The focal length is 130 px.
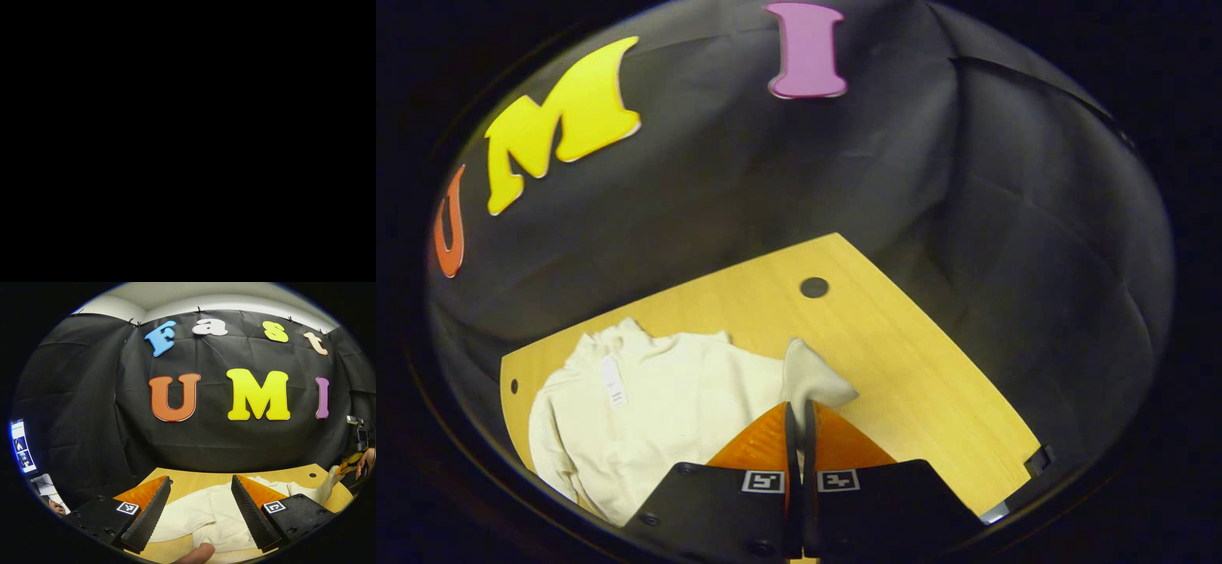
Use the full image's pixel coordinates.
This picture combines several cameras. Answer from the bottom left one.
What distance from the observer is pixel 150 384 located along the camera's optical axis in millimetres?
695

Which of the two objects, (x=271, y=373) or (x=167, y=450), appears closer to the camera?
(x=271, y=373)

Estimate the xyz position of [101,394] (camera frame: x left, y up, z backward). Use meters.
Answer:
(0.563, 0.209, -0.649)

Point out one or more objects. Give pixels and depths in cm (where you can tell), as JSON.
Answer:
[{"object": "wooden table", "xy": [203, 479], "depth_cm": 56.8}, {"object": "cream long-sleeved garment", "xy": [203, 513], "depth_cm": 31.1}, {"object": "lit monitor", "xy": [22, 446]}]

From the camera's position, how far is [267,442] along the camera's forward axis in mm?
529

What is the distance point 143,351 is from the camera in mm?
693

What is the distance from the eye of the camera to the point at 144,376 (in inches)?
27.58

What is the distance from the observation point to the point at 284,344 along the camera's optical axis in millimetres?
436

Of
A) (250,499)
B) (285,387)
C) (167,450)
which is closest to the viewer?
(250,499)

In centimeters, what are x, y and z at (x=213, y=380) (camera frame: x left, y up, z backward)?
(-11.9, 24.1, -58.3)

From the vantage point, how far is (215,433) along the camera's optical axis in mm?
604

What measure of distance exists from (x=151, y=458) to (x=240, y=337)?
3.324 ft

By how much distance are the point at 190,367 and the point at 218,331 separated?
0.333m

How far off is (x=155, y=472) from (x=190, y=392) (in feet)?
1.804

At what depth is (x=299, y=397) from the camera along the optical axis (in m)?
0.446

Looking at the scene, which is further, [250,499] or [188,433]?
[188,433]

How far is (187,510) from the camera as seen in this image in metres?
0.333

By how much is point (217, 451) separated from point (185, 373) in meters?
0.499
